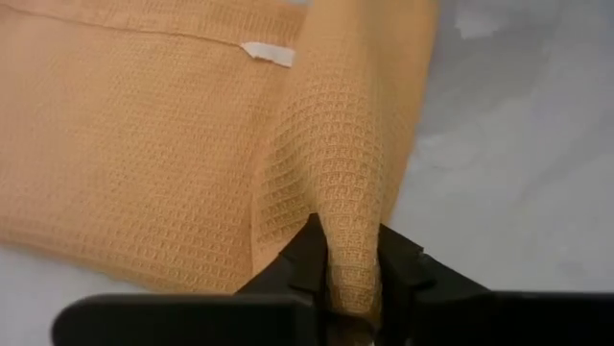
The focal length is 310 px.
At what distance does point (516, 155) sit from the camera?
0.151 metres

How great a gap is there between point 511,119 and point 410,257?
133 mm

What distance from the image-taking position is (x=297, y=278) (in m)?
0.062

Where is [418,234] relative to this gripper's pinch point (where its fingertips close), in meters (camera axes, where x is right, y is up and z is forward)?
(0.036, -0.006, 0.021)

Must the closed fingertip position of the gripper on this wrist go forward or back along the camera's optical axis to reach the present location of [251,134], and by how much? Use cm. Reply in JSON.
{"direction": "forward", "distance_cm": 4.8}

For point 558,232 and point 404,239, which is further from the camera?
point 558,232

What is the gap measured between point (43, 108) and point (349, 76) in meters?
0.164

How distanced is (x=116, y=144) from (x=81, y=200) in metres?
0.031

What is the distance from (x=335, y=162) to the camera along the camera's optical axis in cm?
9.5

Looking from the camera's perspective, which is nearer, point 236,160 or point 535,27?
point 236,160

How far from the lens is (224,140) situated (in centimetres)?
15.6

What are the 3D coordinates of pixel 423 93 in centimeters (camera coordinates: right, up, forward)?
(6.2, 4.5, 16.9)

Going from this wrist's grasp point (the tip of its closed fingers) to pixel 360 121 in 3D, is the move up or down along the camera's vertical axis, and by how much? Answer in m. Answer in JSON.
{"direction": "up", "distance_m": 0.037}

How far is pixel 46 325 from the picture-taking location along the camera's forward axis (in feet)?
0.373

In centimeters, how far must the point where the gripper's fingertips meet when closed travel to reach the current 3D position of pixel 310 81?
5.4

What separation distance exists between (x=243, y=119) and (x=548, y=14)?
0.217 m

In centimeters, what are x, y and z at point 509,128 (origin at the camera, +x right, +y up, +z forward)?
(10.4, 2.5, 15.9)

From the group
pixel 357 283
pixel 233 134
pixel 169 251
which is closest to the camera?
pixel 357 283

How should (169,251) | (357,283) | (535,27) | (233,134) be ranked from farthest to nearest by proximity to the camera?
1. (535,27)
2. (233,134)
3. (169,251)
4. (357,283)

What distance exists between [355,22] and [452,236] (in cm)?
9.7

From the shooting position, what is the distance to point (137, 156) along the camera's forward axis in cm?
15.0

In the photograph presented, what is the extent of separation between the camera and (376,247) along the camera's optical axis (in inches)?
3.08

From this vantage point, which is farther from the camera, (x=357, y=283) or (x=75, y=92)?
(x=75, y=92)

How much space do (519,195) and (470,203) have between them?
0.078 feet

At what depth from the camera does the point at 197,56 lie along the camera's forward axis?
18.5 centimetres

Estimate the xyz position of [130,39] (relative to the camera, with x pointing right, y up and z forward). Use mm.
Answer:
(-111, 85, 192)

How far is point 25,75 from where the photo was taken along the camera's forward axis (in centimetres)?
17.3
